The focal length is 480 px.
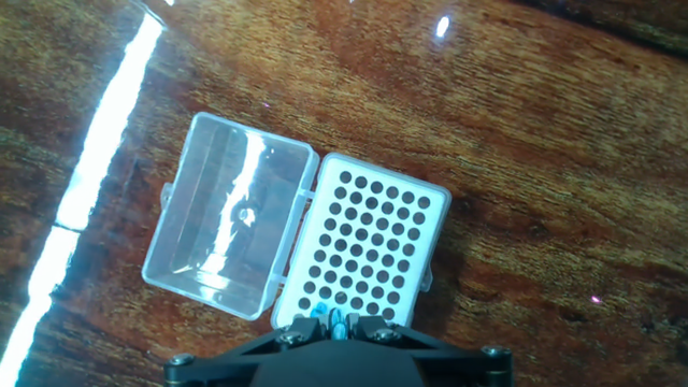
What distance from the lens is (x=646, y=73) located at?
0.36m

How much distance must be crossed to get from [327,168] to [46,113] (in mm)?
223

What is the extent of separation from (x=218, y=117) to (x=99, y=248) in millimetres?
134

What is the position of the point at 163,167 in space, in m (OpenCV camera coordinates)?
(-0.137, -0.017, 0.364)

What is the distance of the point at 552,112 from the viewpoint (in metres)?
0.36

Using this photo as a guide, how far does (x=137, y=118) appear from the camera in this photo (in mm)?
364

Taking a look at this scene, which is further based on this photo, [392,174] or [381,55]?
[381,55]

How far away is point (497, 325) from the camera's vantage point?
14.25 inches

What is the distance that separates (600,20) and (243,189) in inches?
11.58

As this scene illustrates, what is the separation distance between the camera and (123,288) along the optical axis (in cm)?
36.3

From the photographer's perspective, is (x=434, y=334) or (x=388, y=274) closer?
(x=388, y=274)

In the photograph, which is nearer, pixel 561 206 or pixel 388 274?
pixel 388 274

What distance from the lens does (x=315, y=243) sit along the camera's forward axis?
0.31 metres

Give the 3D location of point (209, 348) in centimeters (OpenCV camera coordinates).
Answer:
(-10.3, 11.9, 36.2)

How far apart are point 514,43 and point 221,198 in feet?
0.81

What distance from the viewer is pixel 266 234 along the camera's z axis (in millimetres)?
359

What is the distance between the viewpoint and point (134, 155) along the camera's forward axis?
0.36 meters

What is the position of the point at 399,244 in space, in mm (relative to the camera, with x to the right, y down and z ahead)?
(33, 35, 306)

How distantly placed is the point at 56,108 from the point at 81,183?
0.06 metres

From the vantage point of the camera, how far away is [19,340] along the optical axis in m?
0.36

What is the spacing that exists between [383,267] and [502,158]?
0.13 meters
